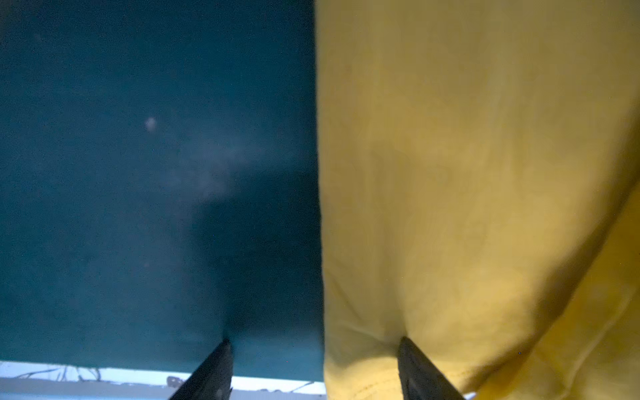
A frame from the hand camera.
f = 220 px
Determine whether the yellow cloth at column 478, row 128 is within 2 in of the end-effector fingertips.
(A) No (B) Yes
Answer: (A)
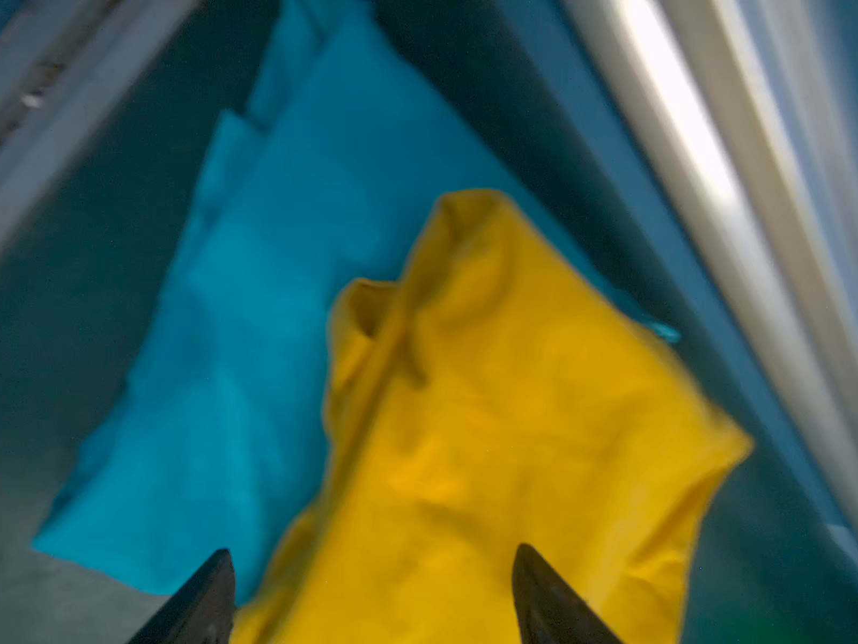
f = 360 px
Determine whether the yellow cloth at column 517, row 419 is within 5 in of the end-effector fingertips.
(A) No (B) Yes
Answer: (B)
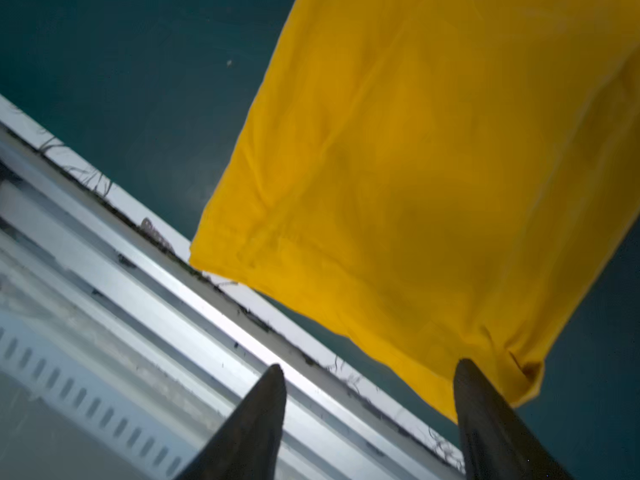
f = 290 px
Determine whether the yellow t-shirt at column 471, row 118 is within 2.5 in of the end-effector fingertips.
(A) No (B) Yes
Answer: (A)
